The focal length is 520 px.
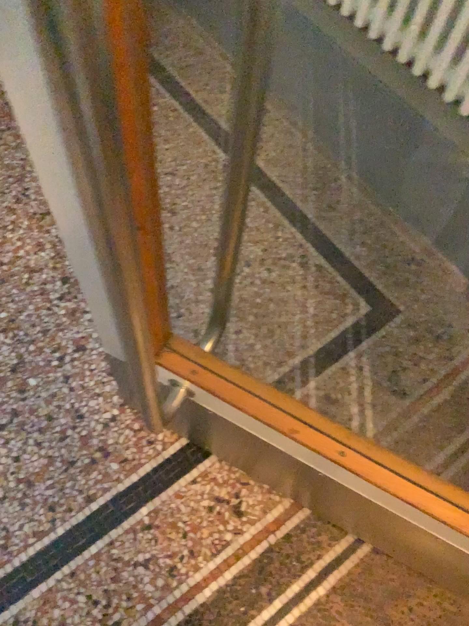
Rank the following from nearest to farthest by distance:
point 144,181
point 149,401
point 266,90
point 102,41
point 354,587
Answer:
1. point 102,41
2. point 144,181
3. point 149,401
4. point 354,587
5. point 266,90

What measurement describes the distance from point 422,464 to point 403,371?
0.22 m

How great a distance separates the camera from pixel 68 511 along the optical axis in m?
1.07

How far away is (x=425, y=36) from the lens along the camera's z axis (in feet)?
3.52

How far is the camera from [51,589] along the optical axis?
1000 mm

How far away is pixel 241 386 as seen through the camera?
0.76 metres

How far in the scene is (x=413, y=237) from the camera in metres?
1.45

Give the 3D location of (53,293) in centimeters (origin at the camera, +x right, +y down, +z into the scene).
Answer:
(-45, -3, 130)

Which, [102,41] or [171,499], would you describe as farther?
[171,499]

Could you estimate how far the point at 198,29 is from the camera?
1792 mm

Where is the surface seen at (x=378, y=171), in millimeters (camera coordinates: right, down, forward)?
(406, -379, 1458)

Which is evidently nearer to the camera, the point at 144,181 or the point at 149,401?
the point at 144,181

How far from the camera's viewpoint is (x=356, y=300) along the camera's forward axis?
1.35 m

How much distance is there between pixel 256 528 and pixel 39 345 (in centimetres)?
65

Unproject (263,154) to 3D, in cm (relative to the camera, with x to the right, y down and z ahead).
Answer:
(9, -46, 157)

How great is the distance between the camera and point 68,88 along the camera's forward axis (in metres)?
0.24

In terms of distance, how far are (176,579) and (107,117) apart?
3.29ft

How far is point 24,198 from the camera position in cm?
145

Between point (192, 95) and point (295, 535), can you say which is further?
point (192, 95)

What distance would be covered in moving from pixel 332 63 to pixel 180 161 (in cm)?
49

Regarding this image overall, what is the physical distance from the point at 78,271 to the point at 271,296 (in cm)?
74

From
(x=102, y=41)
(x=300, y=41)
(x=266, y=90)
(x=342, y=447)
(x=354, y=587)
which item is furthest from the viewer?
(x=266, y=90)

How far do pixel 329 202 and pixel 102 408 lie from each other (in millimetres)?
838
